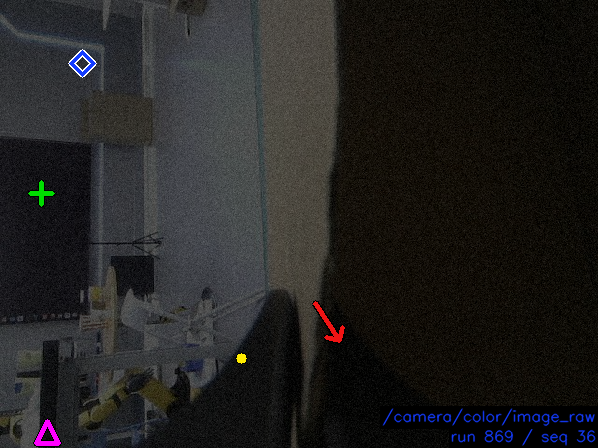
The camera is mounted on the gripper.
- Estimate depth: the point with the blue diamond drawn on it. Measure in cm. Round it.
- 436 cm.
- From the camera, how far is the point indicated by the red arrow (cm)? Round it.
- 9 cm.
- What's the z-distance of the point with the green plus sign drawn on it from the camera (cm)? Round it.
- 396 cm.
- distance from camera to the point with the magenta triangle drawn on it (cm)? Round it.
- 113 cm.
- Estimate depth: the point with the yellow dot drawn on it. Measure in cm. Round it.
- 8 cm.
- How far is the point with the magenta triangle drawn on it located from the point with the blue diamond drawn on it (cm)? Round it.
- 398 cm.
